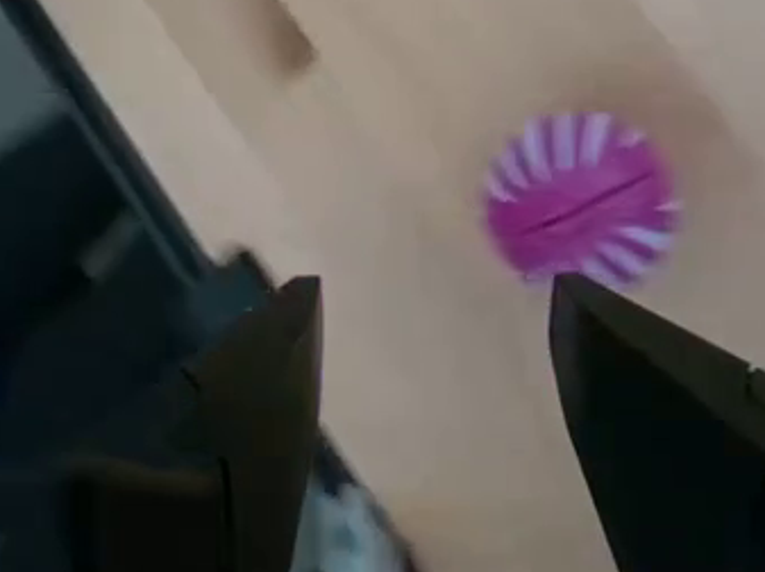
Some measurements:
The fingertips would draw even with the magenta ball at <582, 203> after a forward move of 0.091 m.
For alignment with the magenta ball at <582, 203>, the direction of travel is right.
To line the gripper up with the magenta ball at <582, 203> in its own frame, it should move 0.049 m to the right and 0.021 m down.
